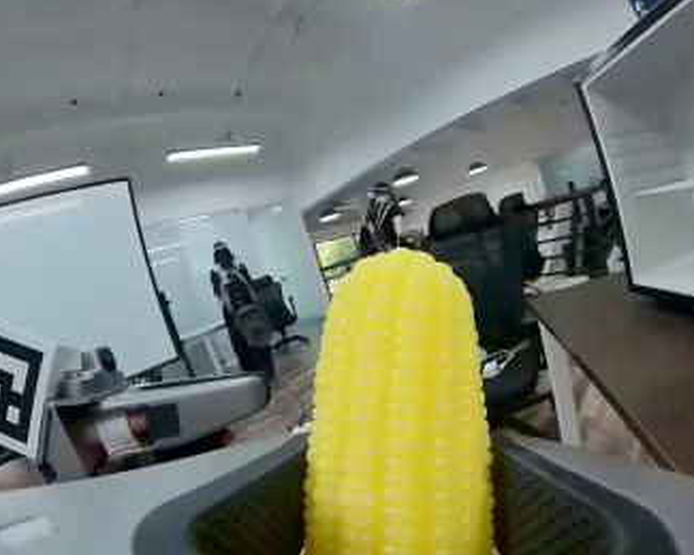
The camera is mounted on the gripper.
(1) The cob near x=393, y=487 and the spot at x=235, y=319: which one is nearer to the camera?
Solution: The cob near x=393, y=487
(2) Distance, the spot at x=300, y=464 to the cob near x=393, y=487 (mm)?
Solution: 30 mm
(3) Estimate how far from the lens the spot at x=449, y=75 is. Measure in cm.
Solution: 307.9 cm
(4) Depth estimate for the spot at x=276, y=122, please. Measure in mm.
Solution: 5094 mm
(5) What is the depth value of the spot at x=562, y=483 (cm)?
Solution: 5.9 cm
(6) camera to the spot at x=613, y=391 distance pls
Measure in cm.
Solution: 32.2 cm
